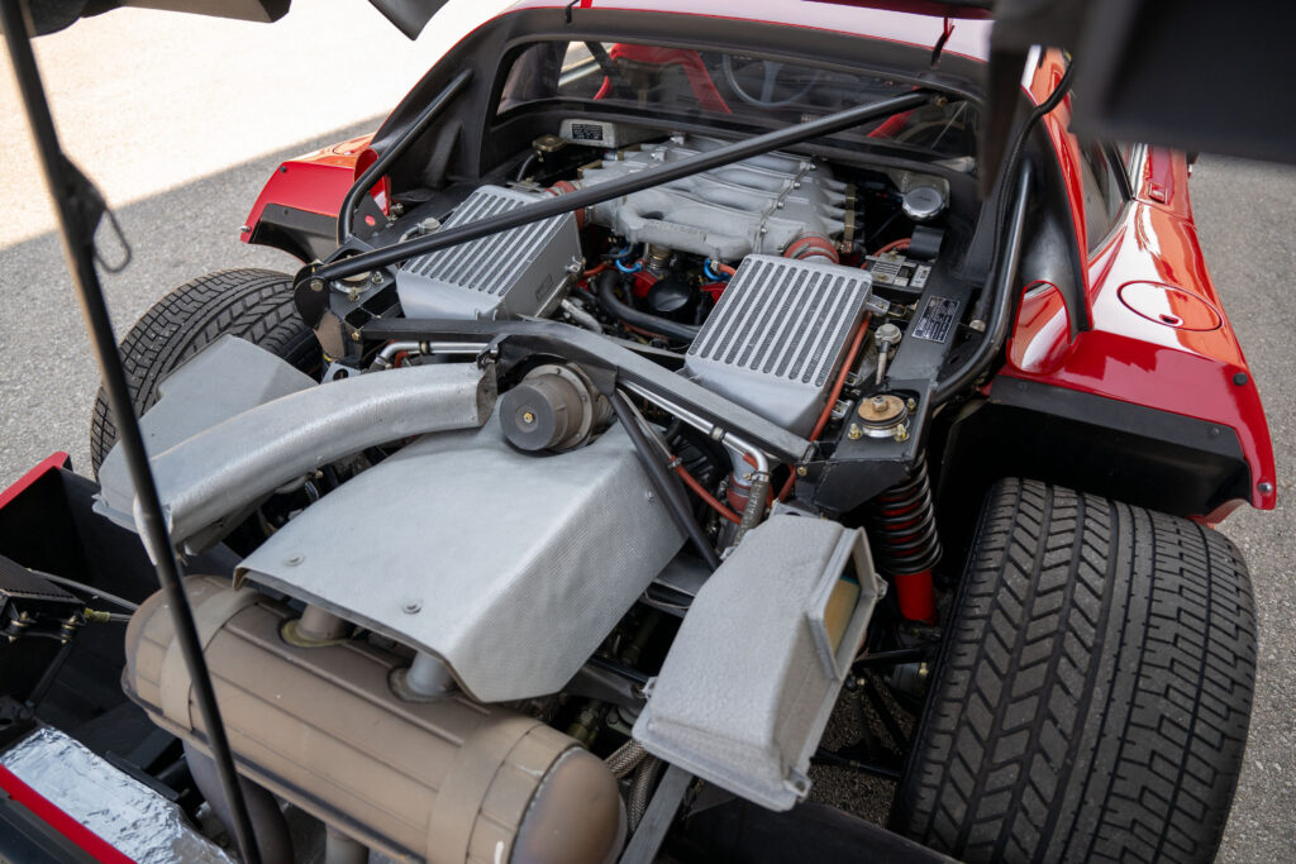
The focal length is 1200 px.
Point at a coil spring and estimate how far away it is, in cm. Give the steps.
Pixel: (905, 526)
Edge pixels: (900, 574), (919, 462)
Span in pixels = √((919 - 900)² + (574 - 462)²) = 114 px
True span ≈ 15.2 cm
Depth = focal length · true span / span in pixels = 1200 · 15.2 / 114 = 160.0 cm
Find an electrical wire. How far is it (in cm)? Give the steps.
Pixel: (832, 396)
Edge pixels: (781, 500), (871, 313)
Span in pixels = √((871 - 781)² + (500 - 313)²) = 208 px
True span ≈ 27.2 cm
Depth = focal length · true span / span in pixels = 1200 · 27.2 / 208 = 156.9 cm
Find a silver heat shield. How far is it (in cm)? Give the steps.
Pixel: (482, 555)
Edge pixels: (241, 563), (681, 544)
Span in pixels = √((681 - 241)² + (563 - 544)²) = 440 px
True span ≈ 50.3 cm
Depth = focal length · true span / span in pixels = 1200 · 50.3 / 440 = 137.2 cm
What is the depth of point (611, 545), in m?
1.438
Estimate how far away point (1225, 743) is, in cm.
136.6
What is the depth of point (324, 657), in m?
1.354
